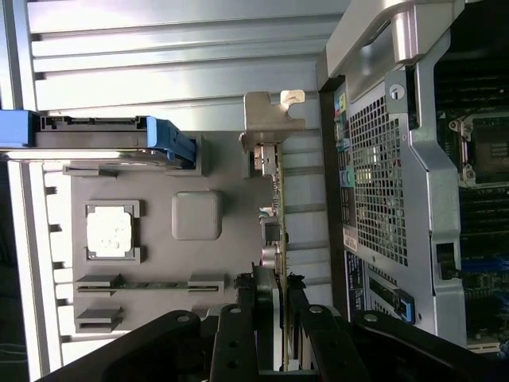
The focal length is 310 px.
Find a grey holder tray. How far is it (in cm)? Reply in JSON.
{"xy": [159, 270], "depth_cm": 32.6}
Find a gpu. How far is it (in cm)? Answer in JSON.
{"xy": [273, 231], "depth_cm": 15.6}
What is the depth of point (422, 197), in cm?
17.0
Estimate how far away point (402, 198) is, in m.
0.19
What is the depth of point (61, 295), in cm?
33.2
